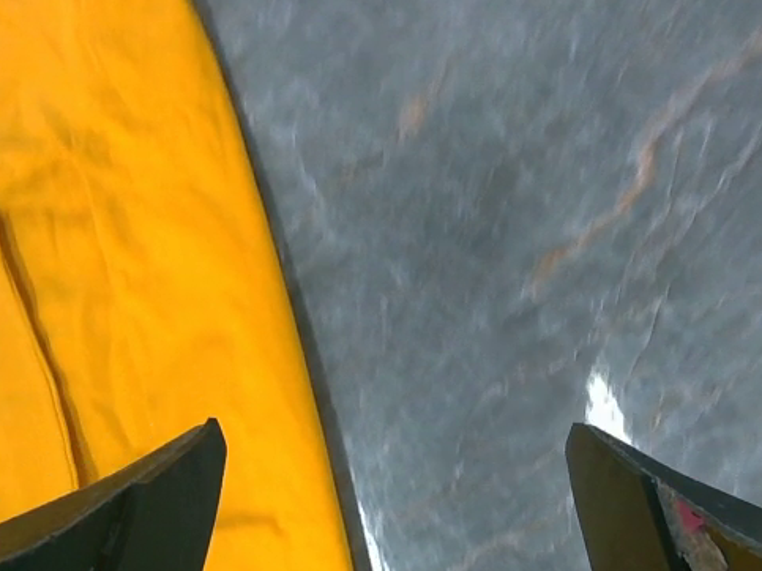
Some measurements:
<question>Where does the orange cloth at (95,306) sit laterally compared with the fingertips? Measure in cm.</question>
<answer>16 cm to the left</answer>
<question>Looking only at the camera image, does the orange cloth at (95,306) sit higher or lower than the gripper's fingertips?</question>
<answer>higher</answer>
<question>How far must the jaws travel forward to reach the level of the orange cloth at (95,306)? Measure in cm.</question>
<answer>16 cm</answer>
